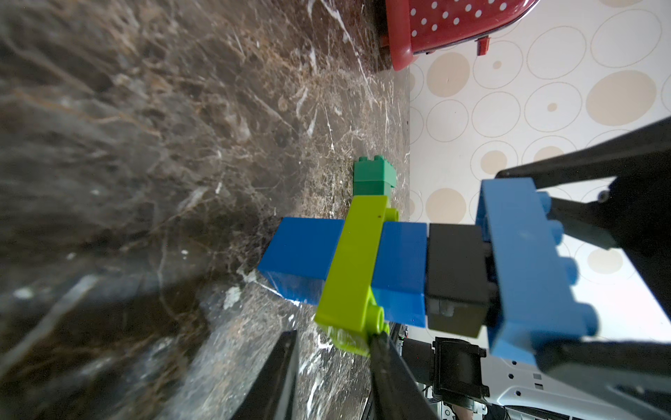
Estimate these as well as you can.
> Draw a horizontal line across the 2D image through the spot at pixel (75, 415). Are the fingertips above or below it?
Above.
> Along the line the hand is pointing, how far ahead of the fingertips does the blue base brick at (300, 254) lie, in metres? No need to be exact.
0.03 metres.
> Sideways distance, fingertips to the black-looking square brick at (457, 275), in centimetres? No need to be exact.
Right by 4 centimetres.
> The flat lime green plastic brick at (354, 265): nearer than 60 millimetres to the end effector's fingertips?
Yes.
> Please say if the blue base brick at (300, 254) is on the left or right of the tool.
Left.
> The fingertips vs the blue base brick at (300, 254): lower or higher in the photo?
Lower.
